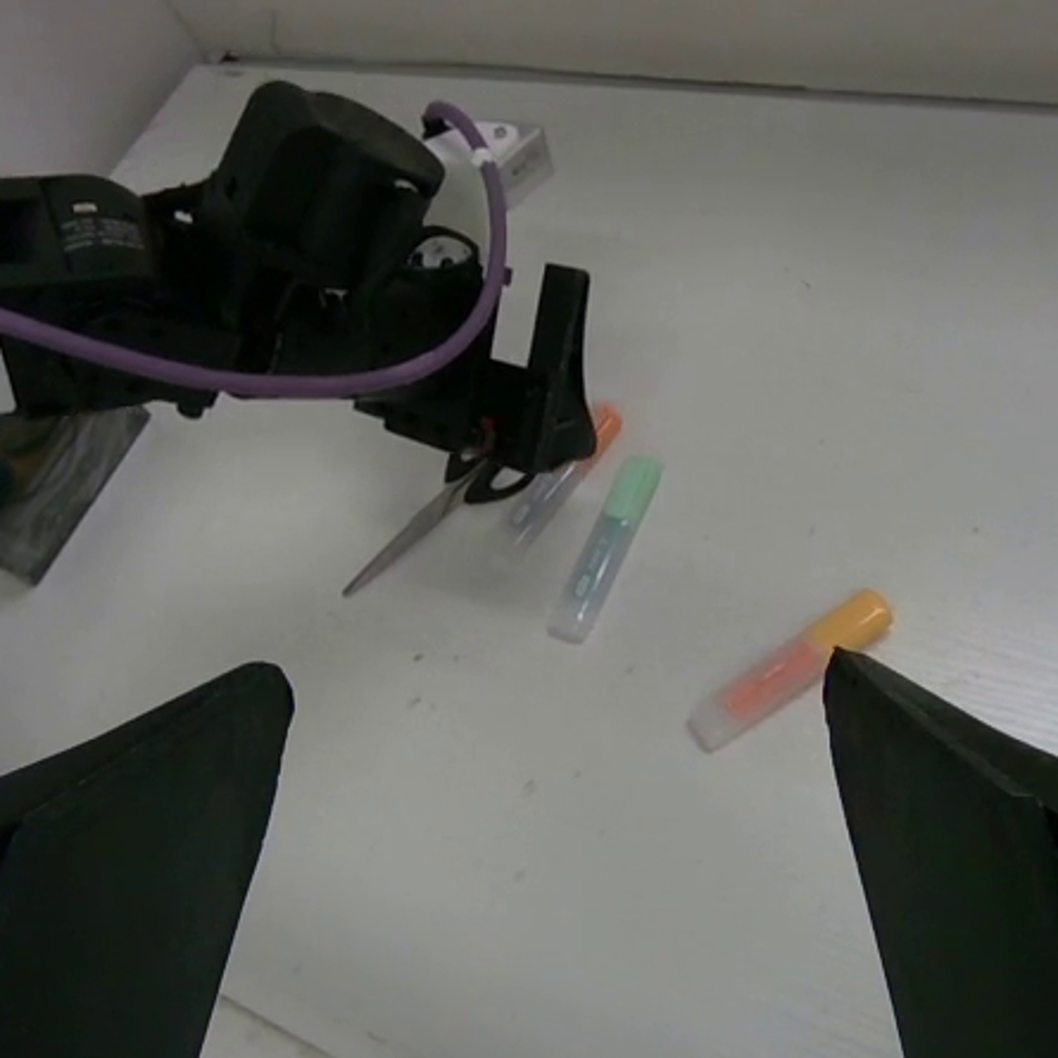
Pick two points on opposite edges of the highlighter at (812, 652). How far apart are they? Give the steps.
Real size ~ 12.3 cm
Endpoints: (694, 737), (886, 601)
Apparent size = sqrt((886 - 694)**2 + (737 - 601)**2) = 235 px
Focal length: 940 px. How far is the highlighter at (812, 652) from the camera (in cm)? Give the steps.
Distance from the camera = focal length * real size / apparent size = 940 * 12.3 / 235 = 49.2 cm
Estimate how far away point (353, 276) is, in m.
0.354
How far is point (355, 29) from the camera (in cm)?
84.5
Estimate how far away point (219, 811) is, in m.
0.122
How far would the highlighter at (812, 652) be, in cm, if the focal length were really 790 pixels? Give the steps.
Distance from the camera = focal length * real size / apparent size = 790 * 12.3 / 235 = 41.3 cm
